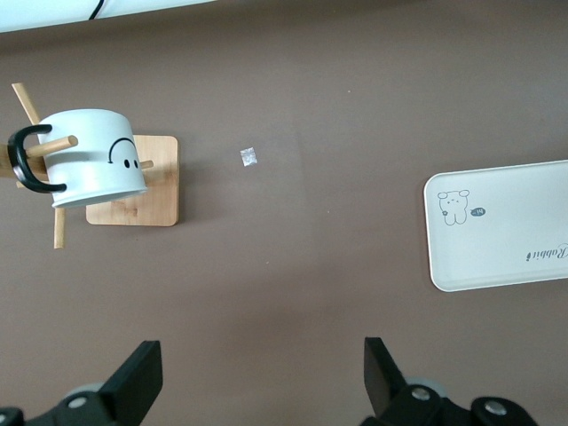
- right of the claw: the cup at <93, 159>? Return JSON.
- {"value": false}
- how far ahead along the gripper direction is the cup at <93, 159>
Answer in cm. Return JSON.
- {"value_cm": 18.1}
